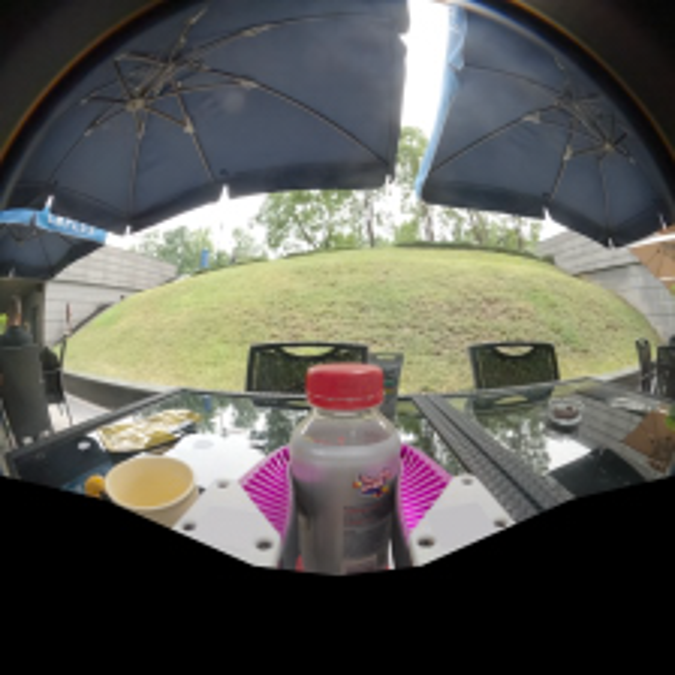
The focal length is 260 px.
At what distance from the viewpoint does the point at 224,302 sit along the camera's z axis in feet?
14.015

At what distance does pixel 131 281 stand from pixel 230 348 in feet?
14.303

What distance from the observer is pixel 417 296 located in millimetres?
4014

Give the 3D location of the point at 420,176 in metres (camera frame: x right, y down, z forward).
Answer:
(0.546, -1.066, 1.450)

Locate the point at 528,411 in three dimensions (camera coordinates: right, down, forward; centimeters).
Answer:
(47.4, 18.5, 50.5)

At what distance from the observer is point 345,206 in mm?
4819

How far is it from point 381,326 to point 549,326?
9.450 feet

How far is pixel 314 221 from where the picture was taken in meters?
4.907

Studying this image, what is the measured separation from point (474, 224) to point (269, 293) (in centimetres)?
428.0

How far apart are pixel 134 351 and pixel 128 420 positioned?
422.7 cm

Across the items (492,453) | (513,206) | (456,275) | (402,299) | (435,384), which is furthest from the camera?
(456,275)

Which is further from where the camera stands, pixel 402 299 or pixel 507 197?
pixel 402 299

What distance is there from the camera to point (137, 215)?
5.852ft

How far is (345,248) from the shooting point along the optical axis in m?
5.245

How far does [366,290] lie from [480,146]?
10.188 feet

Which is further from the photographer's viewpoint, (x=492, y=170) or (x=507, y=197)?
(x=507, y=197)

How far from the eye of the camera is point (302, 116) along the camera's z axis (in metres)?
1.164

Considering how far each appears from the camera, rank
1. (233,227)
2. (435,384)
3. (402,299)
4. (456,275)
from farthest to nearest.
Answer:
(233,227), (456,275), (402,299), (435,384)

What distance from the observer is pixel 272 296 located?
427.0 centimetres

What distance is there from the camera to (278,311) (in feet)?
12.905

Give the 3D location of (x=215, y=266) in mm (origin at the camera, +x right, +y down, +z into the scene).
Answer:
(-2629, -1510, 5095)

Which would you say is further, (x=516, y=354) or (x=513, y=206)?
(x=513, y=206)

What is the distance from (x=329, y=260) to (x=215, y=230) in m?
2.628
